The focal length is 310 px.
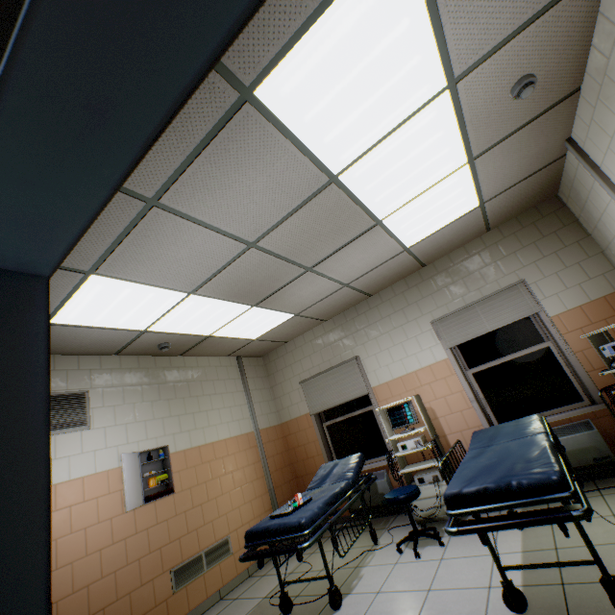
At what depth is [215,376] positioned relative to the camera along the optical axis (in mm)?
5496

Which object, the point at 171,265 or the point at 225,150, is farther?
the point at 171,265

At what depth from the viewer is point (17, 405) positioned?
0.65 m

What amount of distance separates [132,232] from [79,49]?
7.29 feet

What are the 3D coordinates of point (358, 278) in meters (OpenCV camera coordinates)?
(0.76, -0.44, 4.57)

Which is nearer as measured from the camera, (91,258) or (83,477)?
(91,258)

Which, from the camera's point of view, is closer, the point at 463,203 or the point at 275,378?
the point at 463,203

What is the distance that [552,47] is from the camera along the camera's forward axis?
6.88 feet

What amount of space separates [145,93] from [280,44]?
147 cm

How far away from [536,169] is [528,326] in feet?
6.73

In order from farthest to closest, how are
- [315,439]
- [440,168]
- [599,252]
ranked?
[315,439] > [599,252] > [440,168]

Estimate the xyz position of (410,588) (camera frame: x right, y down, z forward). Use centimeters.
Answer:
(92, 250, 274)

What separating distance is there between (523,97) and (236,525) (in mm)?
5894

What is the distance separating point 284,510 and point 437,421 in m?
2.55

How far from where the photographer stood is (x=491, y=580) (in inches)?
97.2

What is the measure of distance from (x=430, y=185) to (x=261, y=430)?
4.88m

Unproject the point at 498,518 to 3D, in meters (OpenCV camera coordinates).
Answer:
(1.22, 1.34, 1.96)

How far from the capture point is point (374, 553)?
3.65 m

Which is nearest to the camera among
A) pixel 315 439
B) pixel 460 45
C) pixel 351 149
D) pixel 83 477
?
pixel 460 45

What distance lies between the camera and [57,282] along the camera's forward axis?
262 cm

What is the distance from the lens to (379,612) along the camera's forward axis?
8.41 feet

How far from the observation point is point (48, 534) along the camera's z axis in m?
0.59

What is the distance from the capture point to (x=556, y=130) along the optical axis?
291cm
